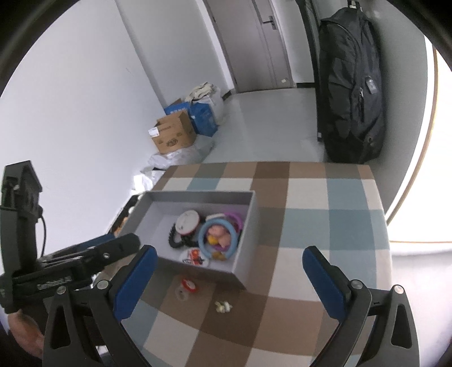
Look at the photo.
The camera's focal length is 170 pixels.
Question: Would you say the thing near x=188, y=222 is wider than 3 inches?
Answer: Nope

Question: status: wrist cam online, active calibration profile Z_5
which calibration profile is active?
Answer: Z_5

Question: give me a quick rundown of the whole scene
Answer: A gripper is over a table with a checked cloth in brown, white and blue-grey, where a grey bin holds some colorful small objects and a few more lie beside it. Behind the table are a black backpack, a cardboard box, a blue box and a grey door.

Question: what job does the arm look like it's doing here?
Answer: Sorting small items with a bin

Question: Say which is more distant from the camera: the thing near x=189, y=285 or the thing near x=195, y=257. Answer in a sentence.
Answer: Of the thing near x=189, y=285 and the thing near x=195, y=257, the camera is farther from the thing near x=195, y=257.

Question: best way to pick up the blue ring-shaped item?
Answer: Grip it gently across the rim and lift straight up so it doesn't snag on its neighbors.

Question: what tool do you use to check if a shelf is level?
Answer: A spirit level

